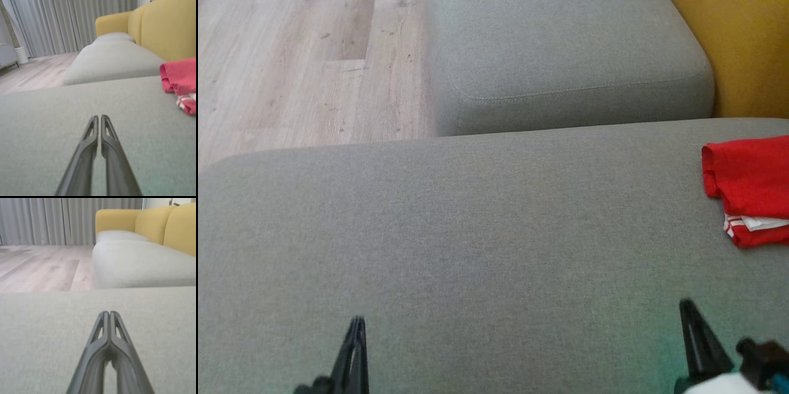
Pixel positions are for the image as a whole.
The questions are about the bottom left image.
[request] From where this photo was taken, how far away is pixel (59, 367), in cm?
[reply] 21.0 centimetres
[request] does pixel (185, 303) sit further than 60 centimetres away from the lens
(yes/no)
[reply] no
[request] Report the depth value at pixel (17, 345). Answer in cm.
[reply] 25.1 centimetres
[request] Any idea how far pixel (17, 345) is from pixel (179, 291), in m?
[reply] 0.373 metres
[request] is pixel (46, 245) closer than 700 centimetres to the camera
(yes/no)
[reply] yes
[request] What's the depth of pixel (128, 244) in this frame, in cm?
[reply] 122.4 centimetres
